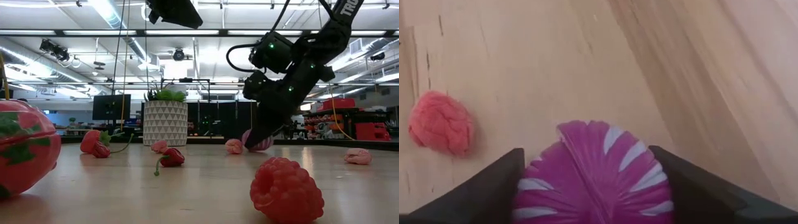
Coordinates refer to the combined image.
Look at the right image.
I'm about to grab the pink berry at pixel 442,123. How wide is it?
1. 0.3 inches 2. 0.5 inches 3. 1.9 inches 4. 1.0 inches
4.

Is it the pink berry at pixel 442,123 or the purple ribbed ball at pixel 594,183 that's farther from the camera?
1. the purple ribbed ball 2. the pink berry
2.

